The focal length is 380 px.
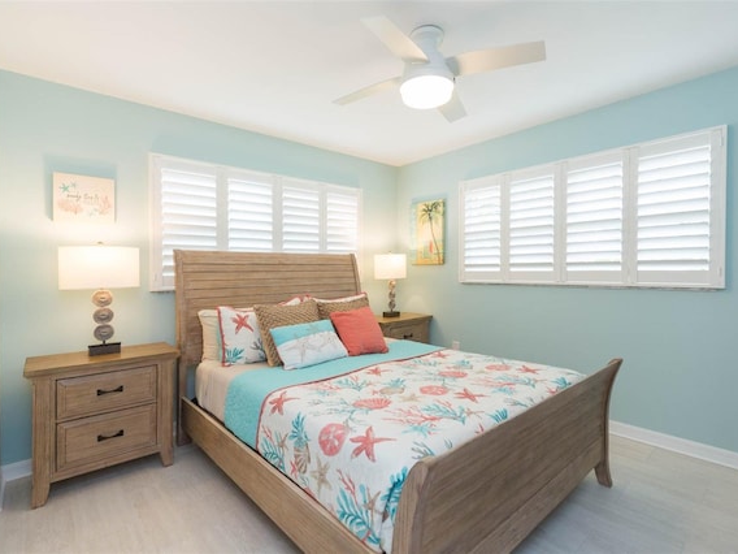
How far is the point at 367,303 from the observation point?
3446mm

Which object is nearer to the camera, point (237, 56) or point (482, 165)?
point (237, 56)

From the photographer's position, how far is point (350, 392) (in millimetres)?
2022

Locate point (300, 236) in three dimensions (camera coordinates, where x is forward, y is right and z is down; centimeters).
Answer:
(389, -68, -41)

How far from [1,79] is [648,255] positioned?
4.50 metres

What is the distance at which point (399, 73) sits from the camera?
8.33 ft

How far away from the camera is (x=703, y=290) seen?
8.34 feet

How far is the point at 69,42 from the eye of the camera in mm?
2222

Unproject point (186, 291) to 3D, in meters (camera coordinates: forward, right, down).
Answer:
(3.04, -1.42, 0.12)

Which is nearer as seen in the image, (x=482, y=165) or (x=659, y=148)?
(x=659, y=148)

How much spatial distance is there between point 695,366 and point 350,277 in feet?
9.57

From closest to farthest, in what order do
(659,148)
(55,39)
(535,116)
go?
(55,39) → (659,148) → (535,116)

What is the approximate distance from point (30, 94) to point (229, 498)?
2870 mm

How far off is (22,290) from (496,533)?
10.2 feet

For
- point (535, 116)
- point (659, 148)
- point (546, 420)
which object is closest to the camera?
point (546, 420)

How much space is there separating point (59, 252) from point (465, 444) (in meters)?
2.56

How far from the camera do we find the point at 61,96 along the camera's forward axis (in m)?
2.69

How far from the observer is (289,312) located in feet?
9.40

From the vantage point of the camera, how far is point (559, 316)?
3.28 m

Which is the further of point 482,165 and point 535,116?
point 482,165

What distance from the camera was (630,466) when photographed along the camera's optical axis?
8.25 ft

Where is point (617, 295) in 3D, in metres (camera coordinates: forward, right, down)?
(2.94, 1.94, 0.15)

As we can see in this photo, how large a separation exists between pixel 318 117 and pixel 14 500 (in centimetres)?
323
